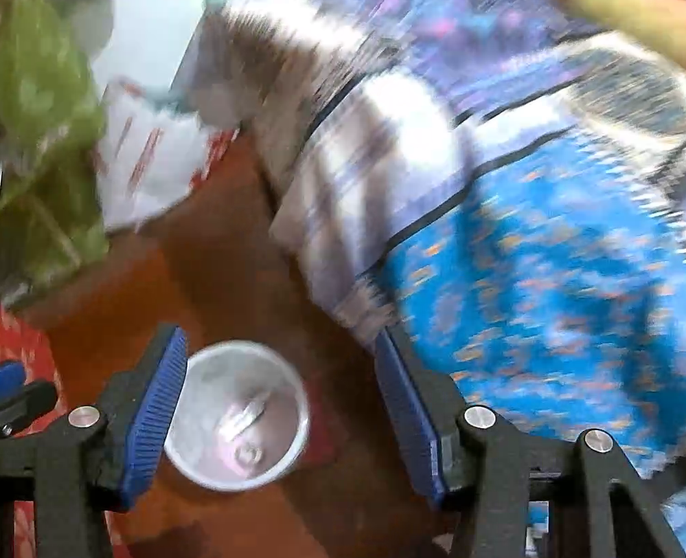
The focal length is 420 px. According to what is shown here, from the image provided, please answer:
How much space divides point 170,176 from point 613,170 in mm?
811

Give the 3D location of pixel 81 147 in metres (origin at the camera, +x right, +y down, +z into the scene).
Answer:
(-0.391, -0.194, 0.527)

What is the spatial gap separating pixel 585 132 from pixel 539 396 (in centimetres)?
20.5

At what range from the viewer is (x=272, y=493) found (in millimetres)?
587

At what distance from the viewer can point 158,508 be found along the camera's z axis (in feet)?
1.869

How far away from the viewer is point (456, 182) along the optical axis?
28.5 centimetres

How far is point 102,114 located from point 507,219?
58.2 centimetres

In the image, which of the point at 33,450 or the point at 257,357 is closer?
the point at 33,450

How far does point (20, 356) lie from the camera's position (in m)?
0.554

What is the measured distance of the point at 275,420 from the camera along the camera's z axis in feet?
2.014

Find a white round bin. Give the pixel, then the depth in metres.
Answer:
(297, 394), 0.475 metres

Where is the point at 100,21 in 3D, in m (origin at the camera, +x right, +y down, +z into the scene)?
(-0.545, -0.590, 0.724)

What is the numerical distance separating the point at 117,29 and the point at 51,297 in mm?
650

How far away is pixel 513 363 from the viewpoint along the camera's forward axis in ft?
0.861

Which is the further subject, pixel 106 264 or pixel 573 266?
pixel 106 264

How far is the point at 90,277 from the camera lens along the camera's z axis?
0.793 m

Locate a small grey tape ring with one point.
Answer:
[248,456]

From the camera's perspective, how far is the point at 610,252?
238mm

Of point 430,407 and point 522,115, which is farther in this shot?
point 522,115
